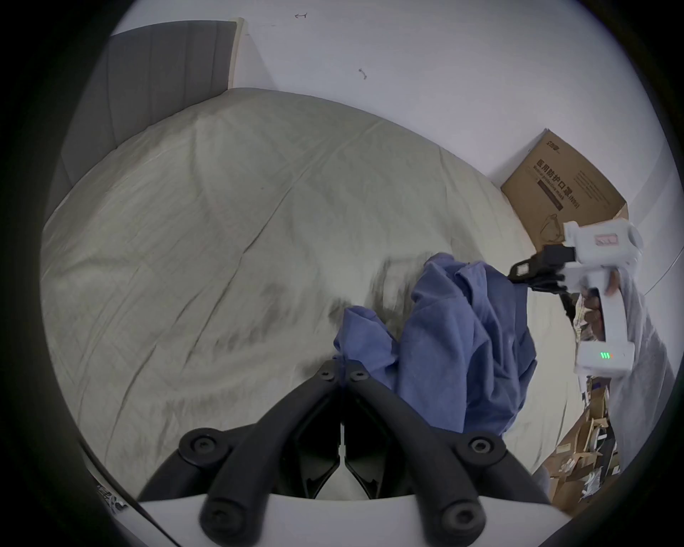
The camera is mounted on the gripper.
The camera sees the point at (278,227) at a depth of 0.23 m.
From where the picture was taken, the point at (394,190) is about 0.35 m away.
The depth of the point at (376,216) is 0.29 m.
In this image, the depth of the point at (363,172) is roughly 0.35 m.
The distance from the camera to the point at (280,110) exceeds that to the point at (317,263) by 0.23 m.
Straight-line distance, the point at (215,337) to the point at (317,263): 0.13 m.
